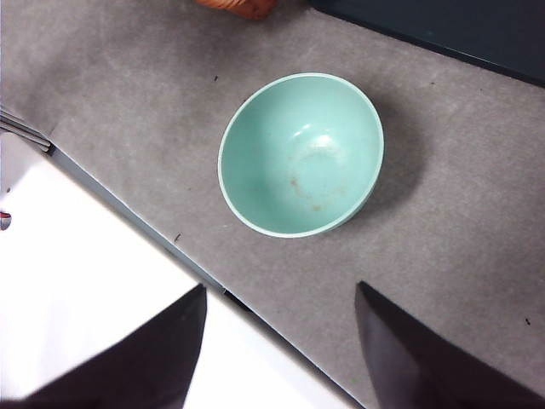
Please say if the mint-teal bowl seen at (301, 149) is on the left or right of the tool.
right
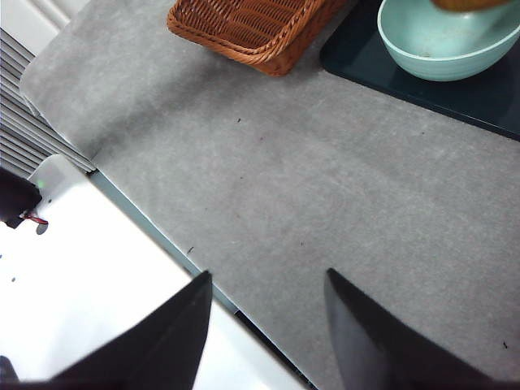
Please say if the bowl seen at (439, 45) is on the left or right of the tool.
right
